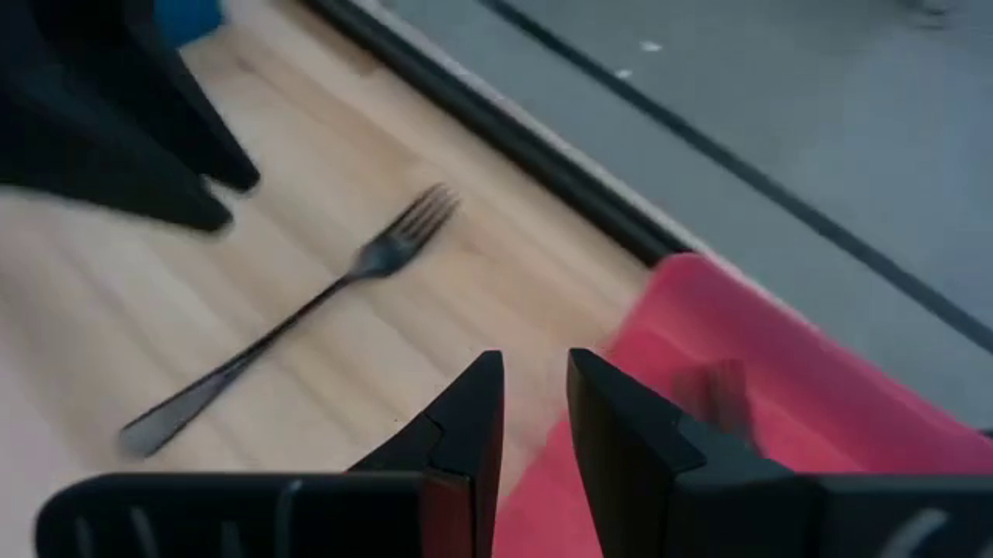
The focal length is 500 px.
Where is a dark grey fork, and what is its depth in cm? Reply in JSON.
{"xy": [388, 253], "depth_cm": 29.0}
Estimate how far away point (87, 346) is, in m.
0.25
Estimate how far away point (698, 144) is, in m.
1.45
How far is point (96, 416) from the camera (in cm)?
24.1
